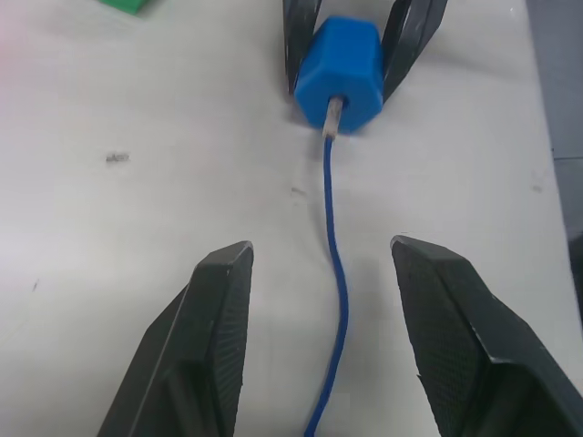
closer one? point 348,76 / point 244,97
Point 348,76 is nearer the lens.
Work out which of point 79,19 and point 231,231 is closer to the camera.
Pretty sure it's point 231,231.
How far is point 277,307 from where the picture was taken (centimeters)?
Somewhere near 11.0 cm.
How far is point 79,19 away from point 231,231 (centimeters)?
I'd say 12.6 cm.
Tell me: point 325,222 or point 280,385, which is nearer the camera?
Point 280,385 is nearer.
